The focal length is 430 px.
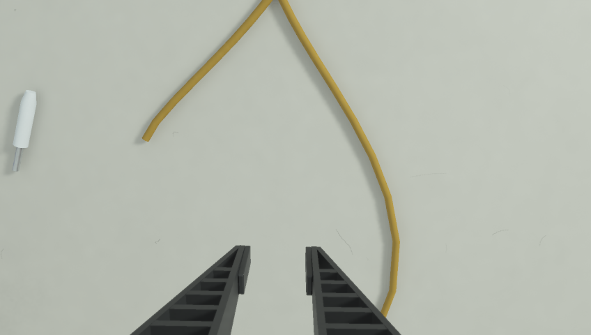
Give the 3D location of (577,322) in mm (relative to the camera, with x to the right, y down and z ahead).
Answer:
(197, 108, 301)

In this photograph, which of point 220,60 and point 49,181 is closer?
point 220,60

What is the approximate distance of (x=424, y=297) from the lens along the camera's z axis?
0.982 ft

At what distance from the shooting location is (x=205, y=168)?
0.277 metres

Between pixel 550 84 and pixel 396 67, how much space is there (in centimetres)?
9.2

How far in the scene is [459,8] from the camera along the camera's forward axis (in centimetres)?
24.5

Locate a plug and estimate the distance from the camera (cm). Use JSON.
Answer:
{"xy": [24, 126], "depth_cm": 26.4}

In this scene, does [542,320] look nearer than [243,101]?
No

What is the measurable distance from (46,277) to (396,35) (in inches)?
11.23

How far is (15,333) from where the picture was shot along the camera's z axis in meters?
0.318

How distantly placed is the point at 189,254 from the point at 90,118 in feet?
0.358

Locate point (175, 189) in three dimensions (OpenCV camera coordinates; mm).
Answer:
(-79, 14, 281)

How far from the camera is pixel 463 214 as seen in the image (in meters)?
0.281

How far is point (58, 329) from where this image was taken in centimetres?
31.6

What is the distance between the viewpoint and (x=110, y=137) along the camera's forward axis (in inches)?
10.73

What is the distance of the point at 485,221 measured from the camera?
0.282m

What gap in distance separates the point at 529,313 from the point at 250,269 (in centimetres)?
19.7
